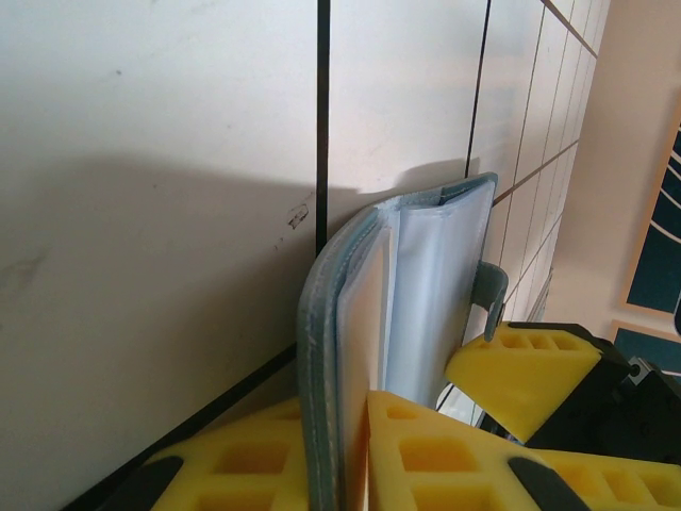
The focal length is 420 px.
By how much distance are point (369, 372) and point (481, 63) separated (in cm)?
12.4

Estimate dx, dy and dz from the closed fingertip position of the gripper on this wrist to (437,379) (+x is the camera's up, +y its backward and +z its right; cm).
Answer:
(-1.5, -7.7, 3.9)

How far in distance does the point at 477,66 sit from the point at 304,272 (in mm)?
112

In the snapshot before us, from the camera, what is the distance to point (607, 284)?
25.49 inches

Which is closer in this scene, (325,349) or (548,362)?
(325,349)

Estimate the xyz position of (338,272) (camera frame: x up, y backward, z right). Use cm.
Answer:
(-0.3, -7.7, 0.0)

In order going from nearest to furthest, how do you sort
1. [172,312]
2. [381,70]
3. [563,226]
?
[172,312] < [381,70] < [563,226]

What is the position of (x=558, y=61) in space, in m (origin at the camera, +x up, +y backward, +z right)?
(0.138, -0.292, 0.154)

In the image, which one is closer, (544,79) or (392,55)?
(392,55)

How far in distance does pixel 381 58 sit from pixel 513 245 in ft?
0.794

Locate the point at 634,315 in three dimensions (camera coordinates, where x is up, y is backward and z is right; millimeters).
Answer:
(-89, -643, 457)

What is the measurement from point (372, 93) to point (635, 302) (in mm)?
709

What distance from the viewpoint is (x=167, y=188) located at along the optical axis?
57 millimetres

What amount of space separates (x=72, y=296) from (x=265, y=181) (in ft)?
0.114

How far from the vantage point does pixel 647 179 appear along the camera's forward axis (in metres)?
0.579

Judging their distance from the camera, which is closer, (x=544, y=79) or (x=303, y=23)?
(x=303, y=23)

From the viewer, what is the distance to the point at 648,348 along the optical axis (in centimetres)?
64.9

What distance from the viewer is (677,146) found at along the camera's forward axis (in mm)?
553

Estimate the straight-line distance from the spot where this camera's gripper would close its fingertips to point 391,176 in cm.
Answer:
6.1

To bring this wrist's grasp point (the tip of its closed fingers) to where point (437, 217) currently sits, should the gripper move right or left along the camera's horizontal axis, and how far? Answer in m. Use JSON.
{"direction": "right", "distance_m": 0.027}

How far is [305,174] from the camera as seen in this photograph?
0.082 m

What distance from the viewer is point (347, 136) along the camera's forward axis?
0.091 meters

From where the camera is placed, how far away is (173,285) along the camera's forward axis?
0.061 meters

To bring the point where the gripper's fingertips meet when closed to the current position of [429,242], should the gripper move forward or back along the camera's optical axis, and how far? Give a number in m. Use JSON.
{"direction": "forward", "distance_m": 0.028}

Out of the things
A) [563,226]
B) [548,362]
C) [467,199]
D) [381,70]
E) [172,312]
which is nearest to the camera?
[172,312]

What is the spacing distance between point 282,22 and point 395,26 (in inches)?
1.59

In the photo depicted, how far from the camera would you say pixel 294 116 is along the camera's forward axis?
0.247ft
